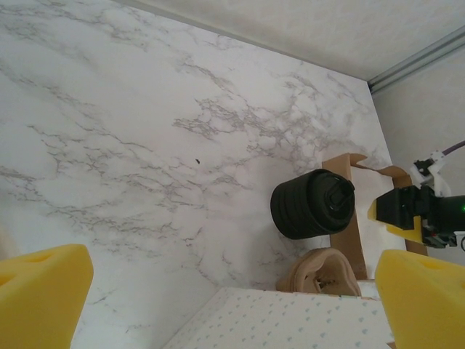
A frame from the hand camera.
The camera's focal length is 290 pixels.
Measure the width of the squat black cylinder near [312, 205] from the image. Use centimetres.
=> Approximately 11.5 centimetres.
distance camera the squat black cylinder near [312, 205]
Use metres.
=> Approximately 0.361 metres.
